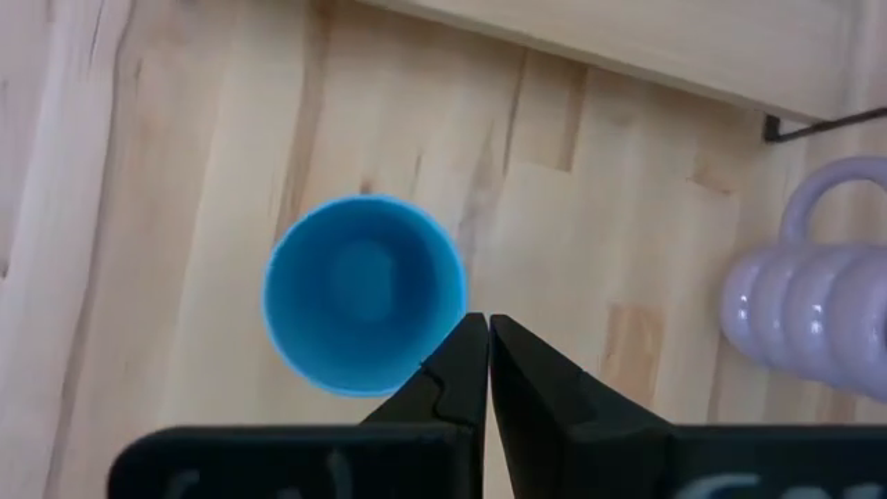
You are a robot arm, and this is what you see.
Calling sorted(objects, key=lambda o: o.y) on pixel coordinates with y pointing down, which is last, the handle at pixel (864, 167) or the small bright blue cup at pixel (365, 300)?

the small bright blue cup

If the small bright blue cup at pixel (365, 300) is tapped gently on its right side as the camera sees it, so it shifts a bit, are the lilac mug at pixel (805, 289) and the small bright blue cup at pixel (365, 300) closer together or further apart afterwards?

further apart

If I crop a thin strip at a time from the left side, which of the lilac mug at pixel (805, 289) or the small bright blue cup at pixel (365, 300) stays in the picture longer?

the lilac mug

